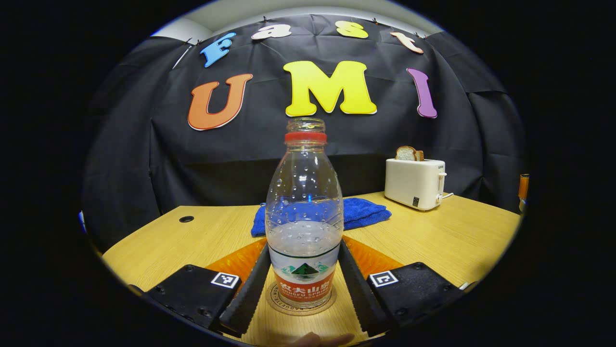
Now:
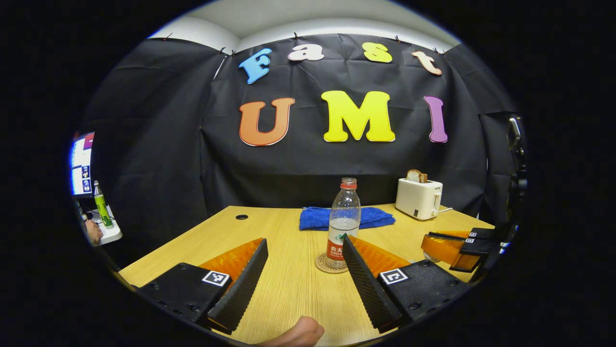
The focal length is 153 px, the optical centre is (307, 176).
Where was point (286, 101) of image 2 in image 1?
[242, 77]
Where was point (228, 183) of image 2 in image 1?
[179, 179]
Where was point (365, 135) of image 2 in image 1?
[339, 107]
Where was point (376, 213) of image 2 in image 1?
[362, 205]
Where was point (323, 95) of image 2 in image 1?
[286, 66]
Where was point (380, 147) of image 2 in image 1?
[359, 121]
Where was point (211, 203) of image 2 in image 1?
[165, 204]
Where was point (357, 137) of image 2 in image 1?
[328, 109]
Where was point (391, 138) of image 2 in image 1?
[372, 109]
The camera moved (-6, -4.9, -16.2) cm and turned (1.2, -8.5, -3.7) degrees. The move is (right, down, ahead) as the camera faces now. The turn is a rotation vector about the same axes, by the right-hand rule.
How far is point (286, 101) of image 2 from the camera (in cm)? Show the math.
Match in image 1: (242, 77)
Lens distortion: too large to triangulate
Depth ≈ 66.8 cm
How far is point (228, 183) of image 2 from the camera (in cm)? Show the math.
Match in image 1: (179, 179)
Lens distortion: too large to triangulate
Depth ≈ 72.9 cm
